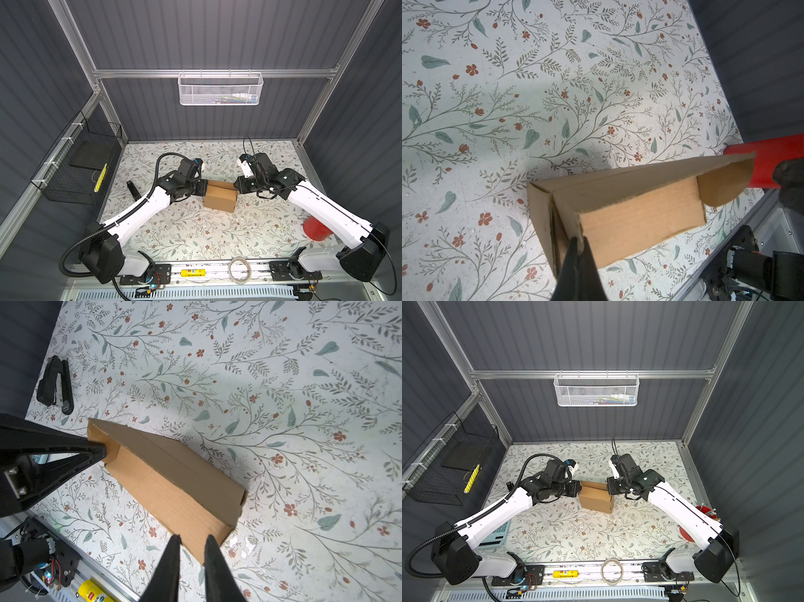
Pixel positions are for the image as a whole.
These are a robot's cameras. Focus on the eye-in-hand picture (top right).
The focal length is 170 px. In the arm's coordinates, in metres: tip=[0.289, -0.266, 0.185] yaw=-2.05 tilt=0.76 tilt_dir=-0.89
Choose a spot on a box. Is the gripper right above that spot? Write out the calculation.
Box: at (637, 216)
Spot straight below the gripper: (534, 212)
Gap right in the picture ≈ 0.057 m
Gap up in the picture ≈ 0.012 m (as if seen from straight overhead; perspective puts the point's pixel below the landing spot)
Picture right, in the arm's axes = (cos(yaw), sin(yaw)) = (cos(-2.05), sin(-2.05)) = (-0.461, -0.887)
Picture up, in the arm's axes = (-sin(yaw), cos(yaw)) = (0.887, -0.461)
Move = gap right × picture right + gap up × picture up = 0.057 × (-0.461, -0.887) + 0.012 × (0.887, -0.461) = (-0.016, -0.056) m
New position = tip + move = (0.289, -0.266) + (-0.016, -0.056) = (0.273, -0.322) m
Length of the move = √((-0.016)² + (-0.056)²) = 0.058 m
Lined up (within 0.02 m)? 0.058 ≥ 0.02, so no
